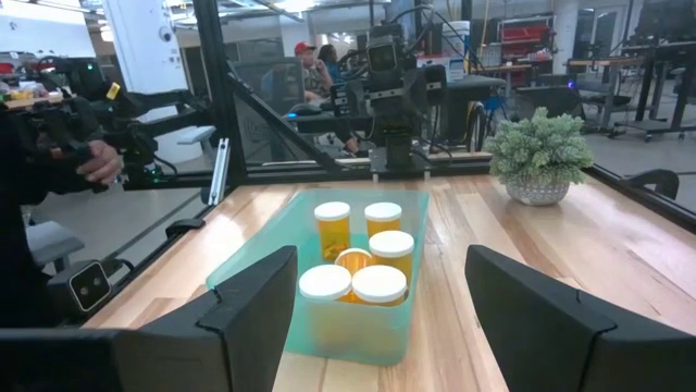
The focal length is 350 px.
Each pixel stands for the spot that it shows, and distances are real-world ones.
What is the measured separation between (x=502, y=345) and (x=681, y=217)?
582mm

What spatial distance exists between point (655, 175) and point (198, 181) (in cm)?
88.8

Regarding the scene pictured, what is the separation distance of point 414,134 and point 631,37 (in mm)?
4190

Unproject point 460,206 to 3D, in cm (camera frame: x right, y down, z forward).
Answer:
(18.8, 1.4, 59.4)

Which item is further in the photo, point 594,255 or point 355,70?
point 355,70

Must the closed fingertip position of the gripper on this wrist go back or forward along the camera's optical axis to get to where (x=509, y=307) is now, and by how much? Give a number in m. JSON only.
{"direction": "back", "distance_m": 0.028}

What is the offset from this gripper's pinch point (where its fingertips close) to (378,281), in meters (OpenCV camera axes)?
(0.014, 0.051, 0.182)

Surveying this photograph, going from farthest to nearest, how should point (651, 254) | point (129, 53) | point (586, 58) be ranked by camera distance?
point (586, 58)
point (129, 53)
point (651, 254)

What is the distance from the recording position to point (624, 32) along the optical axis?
3.53 metres

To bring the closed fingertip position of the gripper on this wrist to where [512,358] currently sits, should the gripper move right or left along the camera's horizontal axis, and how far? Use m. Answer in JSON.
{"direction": "right", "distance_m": 0.027}

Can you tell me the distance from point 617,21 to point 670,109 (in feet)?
3.51

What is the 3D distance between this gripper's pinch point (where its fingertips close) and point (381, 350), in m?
0.21

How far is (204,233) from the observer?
571mm

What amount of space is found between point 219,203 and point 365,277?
1.599ft

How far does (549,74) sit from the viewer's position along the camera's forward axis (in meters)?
3.72

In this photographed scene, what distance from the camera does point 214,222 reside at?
61.2cm

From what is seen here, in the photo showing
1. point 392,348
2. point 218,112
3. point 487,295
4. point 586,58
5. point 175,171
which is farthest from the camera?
point 586,58

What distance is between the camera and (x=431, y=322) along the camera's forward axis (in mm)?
339

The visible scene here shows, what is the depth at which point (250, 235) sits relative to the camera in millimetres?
550

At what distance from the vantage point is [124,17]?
304.1 cm

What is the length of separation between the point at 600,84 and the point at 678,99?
2.322 feet

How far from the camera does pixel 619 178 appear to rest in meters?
0.62

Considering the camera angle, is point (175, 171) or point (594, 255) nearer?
point (594, 255)

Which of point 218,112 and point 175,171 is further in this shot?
point 175,171

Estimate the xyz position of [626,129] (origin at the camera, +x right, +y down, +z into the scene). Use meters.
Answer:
(2.929, -0.726, 3.659)

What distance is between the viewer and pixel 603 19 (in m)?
3.56

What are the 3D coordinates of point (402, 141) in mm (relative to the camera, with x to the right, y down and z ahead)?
(112, -118, 732)
